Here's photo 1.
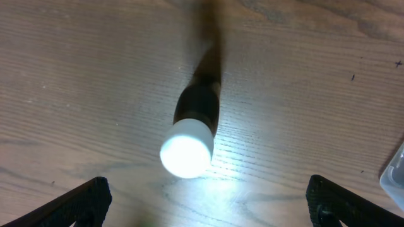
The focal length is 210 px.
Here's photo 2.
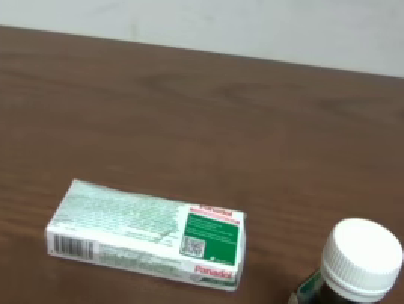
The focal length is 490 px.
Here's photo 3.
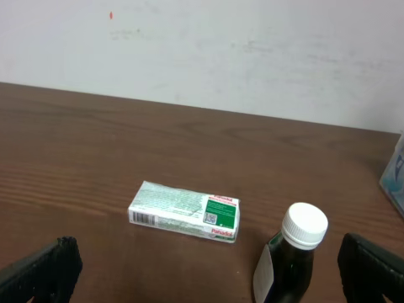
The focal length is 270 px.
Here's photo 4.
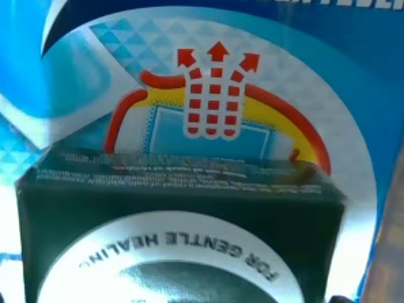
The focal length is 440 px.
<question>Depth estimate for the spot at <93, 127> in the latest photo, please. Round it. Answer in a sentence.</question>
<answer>Relative to the camera, the spot at <93, 127> in the latest photo sits at a depth of 10 centimeters.</answer>
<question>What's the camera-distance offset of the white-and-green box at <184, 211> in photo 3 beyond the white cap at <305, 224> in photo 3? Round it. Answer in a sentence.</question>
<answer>The camera's distance to the white-and-green box at <184, 211> in photo 3 is greater than its distance to the white cap at <305, 224> in photo 3 by 11 centimeters.</answer>
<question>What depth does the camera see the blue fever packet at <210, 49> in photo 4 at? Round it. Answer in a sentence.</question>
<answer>By my estimate, the blue fever packet at <210, 49> in photo 4 is 10 centimeters from the camera.</answer>
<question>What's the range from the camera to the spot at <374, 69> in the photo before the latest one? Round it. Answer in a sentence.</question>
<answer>The spot at <374, 69> in the photo before the latest one is at a depth of 56 centimeters.</answer>
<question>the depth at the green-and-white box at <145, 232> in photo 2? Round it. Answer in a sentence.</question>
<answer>Looking through the camera, the green-and-white box at <145, 232> in photo 2 is about 31 centimeters away.</answer>
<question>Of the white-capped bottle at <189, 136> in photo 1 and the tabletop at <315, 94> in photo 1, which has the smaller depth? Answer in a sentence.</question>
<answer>The nearer to the camera, of the white-capped bottle at <189, 136> in photo 1 and the tabletop at <315, 94> in photo 1, is the white-capped bottle.</answer>
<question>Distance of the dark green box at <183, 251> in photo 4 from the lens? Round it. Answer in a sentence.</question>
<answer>By my estimate, the dark green box at <183, 251> in photo 4 is 8 centimeters from the camera.</answer>
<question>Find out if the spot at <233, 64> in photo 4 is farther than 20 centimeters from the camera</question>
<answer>No.</answer>
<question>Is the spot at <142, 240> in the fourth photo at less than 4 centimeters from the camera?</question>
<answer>No.</answer>
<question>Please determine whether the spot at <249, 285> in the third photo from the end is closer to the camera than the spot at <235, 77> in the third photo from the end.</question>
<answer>Yes.</answer>
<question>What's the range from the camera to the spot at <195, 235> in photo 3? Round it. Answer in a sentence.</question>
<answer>The depth at the spot at <195, 235> in photo 3 is 31 centimeters.</answer>
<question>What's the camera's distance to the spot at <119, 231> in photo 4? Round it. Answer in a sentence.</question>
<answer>The spot at <119, 231> in photo 4 sits 8 centimeters from the camera.</answer>
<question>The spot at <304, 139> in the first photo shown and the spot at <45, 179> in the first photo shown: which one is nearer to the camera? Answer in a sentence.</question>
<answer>Of the spot at <45, 179> in the first photo shown and the spot at <304, 139> in the first photo shown, the one nearer the lens is the spot at <304, 139> in the first photo shown.</answer>
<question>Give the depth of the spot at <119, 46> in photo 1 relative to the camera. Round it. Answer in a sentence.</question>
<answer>The spot at <119, 46> in photo 1 is at a depth of 21 centimeters.</answer>
